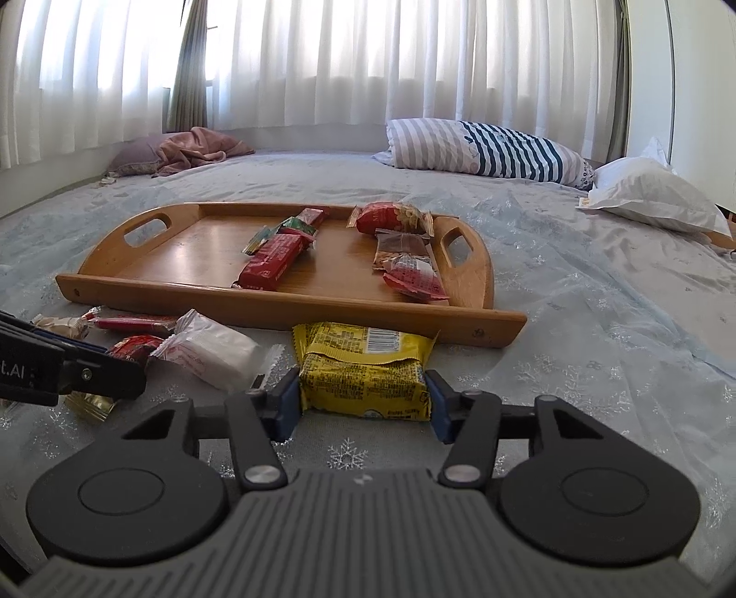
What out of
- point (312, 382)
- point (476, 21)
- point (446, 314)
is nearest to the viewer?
point (312, 382)

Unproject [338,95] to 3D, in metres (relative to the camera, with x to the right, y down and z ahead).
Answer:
(-0.133, -0.984, 1.507)

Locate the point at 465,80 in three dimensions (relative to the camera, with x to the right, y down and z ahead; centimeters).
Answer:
(48.6, -103.5, 138.4)

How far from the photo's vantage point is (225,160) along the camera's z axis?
1.284m

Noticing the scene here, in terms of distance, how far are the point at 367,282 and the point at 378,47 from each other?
1625mm

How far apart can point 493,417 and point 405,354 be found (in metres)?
0.072

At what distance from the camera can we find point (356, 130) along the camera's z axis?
1.585 metres

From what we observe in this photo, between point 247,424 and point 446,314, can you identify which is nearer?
point 247,424

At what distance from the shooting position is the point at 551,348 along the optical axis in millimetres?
202

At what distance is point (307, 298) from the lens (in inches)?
8.00

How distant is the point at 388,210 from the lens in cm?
35.3

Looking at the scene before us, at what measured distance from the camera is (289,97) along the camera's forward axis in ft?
4.968

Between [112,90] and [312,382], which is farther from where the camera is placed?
[112,90]

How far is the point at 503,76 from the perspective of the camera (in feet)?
4.478

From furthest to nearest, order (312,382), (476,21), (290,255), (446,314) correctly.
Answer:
1. (476,21)
2. (290,255)
3. (446,314)
4. (312,382)

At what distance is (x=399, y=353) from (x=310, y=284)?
13.0 centimetres

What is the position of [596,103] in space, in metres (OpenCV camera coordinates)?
(1.238, -1.015, 1.314)

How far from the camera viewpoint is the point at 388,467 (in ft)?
0.409

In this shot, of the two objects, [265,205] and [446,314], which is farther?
[265,205]

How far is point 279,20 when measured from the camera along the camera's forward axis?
4.304 feet

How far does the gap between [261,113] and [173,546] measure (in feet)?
6.190

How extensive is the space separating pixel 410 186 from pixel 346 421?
741 millimetres

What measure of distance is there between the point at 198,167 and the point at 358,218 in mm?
887
